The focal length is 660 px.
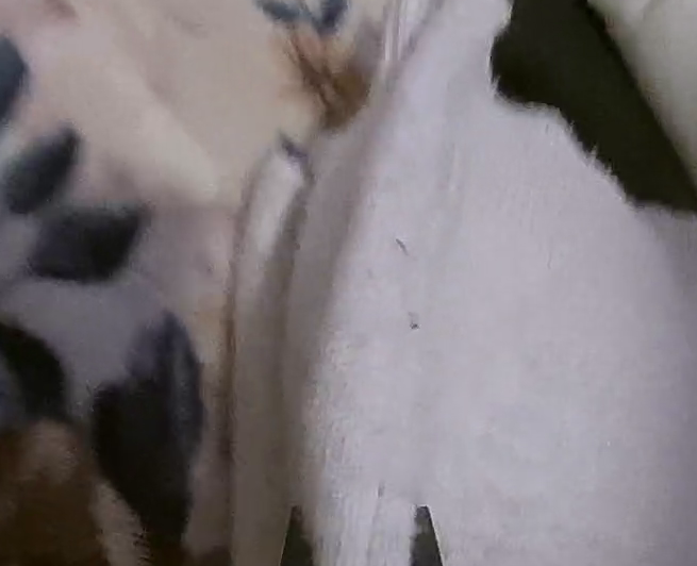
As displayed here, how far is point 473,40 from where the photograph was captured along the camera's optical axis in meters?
0.20

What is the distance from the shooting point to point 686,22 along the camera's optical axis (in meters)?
0.24

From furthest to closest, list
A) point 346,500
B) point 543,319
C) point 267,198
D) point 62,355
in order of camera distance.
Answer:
1. point 543,319
2. point 267,198
3. point 62,355
4. point 346,500

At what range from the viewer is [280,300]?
6.45 inches

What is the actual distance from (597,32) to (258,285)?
0.20 meters

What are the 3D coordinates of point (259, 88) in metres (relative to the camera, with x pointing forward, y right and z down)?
(0.186, -0.026, -0.058)

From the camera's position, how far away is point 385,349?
13.4 centimetres

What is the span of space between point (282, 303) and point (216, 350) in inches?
0.83

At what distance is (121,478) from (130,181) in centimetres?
7.2

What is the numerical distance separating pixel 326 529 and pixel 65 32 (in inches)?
5.26

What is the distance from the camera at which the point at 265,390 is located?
0.16m

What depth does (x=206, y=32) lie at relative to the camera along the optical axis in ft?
0.58

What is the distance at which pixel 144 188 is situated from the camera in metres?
0.16

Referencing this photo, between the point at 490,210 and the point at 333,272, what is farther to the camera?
the point at 490,210

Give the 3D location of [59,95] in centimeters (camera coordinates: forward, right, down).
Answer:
(14.4, -7.0, -4.7)

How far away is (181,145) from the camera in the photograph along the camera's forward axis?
0.17m

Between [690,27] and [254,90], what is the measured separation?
0.20m

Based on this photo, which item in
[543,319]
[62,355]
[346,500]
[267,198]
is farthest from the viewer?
[543,319]

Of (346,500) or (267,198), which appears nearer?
(346,500)

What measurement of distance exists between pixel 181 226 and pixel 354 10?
110 mm

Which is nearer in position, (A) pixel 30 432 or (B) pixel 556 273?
(A) pixel 30 432

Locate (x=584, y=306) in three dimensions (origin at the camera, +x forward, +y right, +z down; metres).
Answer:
(0.222, 0.084, 0.007)

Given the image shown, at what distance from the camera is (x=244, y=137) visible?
7.08 inches
